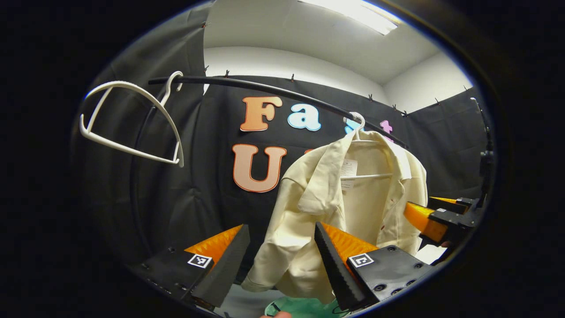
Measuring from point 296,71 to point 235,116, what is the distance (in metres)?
1.36

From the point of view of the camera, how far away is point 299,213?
0.30m

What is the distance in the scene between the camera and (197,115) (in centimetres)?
75.8

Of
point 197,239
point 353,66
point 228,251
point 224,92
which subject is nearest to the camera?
point 228,251

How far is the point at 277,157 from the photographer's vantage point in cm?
79.0

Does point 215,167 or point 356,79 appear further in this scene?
point 356,79

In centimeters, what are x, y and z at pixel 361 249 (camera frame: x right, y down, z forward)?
(6.1, 7.7, 7.5)

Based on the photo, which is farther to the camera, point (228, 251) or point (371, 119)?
point (371, 119)

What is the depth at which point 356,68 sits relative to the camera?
5.436ft

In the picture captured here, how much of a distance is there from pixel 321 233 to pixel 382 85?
3.01 metres

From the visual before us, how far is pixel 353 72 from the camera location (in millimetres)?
1656

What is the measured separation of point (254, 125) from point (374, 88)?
7.253ft

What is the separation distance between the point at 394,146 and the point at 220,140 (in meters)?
0.86

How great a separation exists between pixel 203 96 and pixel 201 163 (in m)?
0.56

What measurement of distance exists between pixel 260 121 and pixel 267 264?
80.6 centimetres

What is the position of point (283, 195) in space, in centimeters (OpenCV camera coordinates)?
(0.3, 9.0, 31.2)

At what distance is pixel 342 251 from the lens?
0.08m

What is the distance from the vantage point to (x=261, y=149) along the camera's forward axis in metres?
0.79

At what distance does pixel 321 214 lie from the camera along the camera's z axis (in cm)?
27.6

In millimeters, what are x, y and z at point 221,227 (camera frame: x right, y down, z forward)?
(-381, 474, 741)

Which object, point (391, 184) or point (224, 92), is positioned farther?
point (224, 92)

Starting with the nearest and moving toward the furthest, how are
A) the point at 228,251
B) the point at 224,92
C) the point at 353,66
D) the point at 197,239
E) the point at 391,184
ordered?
1. the point at 228,251
2. the point at 391,184
3. the point at 197,239
4. the point at 224,92
5. the point at 353,66

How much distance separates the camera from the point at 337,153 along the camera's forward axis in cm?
29.3
